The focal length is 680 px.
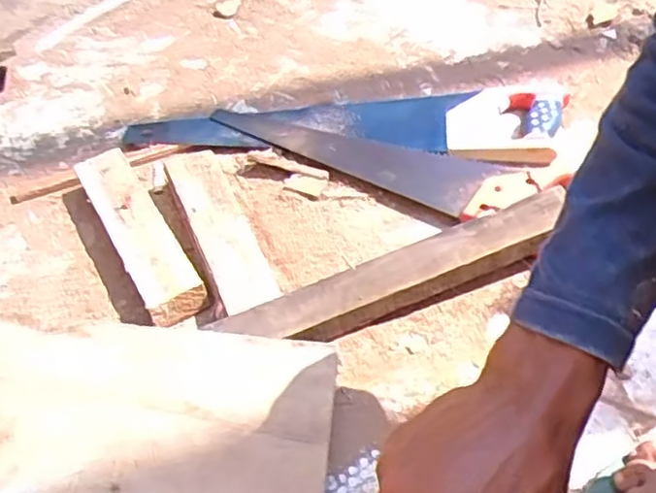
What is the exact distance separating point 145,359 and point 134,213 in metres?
0.203

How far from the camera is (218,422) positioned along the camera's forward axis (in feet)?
1.810

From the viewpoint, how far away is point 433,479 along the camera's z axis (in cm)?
29.6

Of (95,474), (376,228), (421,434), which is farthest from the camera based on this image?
(376,228)

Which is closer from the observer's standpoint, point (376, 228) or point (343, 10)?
point (376, 228)

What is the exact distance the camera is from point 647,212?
1.034 feet

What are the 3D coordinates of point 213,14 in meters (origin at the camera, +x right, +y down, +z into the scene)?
(-0.179, -0.363, 1.058)

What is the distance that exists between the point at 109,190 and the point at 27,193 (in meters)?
0.130

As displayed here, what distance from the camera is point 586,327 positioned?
12.04 inches

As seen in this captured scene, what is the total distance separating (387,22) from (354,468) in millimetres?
689

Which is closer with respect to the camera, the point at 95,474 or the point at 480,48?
the point at 95,474

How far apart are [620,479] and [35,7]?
105.2cm

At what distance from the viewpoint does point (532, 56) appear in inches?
37.38

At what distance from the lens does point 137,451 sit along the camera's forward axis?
54.6 centimetres

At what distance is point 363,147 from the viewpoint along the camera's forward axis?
81.8cm

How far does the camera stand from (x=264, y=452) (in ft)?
1.764

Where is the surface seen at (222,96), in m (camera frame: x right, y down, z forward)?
(-0.143, -0.204, 0.921)

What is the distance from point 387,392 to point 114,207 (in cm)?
35.1

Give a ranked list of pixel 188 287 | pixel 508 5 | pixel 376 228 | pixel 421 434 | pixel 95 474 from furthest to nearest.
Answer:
pixel 508 5, pixel 376 228, pixel 188 287, pixel 95 474, pixel 421 434

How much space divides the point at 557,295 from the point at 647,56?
0.132m

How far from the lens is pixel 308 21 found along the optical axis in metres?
1.018

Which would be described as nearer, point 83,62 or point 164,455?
point 164,455

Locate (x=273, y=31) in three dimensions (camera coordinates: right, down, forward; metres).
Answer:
(-0.082, -0.321, 1.012)
